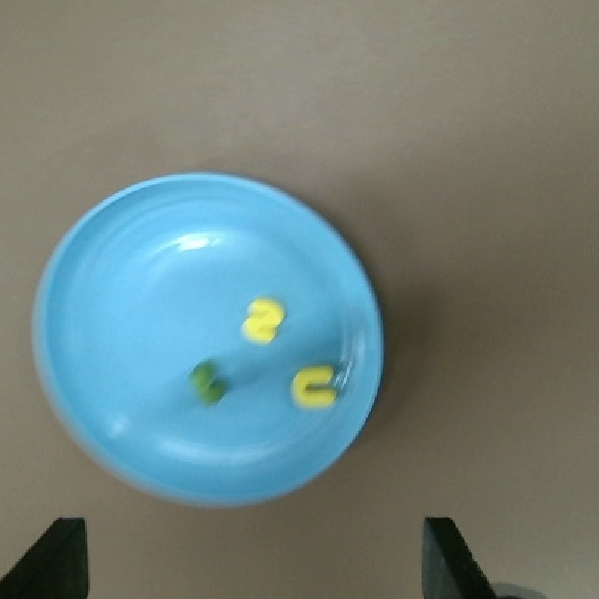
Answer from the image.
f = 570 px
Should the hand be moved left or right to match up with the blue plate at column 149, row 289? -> left
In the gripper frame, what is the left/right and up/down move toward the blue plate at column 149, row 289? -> left 75 mm; up 62 mm
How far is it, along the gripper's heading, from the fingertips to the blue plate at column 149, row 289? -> 178 mm
